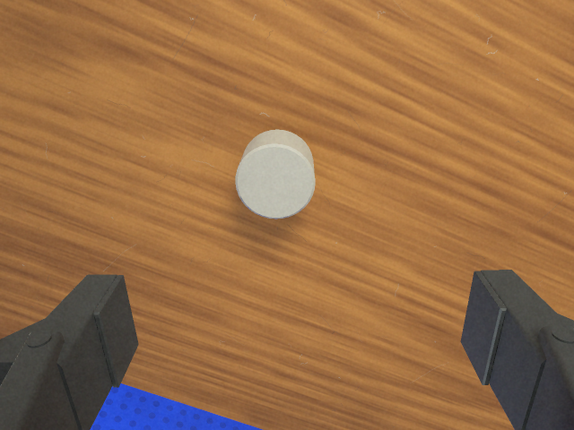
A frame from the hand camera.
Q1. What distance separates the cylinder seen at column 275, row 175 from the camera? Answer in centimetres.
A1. 20.8cm

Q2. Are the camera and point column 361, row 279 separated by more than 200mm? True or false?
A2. true

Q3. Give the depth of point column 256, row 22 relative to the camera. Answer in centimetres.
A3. 20.8cm

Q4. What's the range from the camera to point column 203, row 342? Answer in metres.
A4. 0.291m

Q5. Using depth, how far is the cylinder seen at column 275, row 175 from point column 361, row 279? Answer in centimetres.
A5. 9.8cm

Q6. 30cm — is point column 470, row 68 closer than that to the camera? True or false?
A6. true

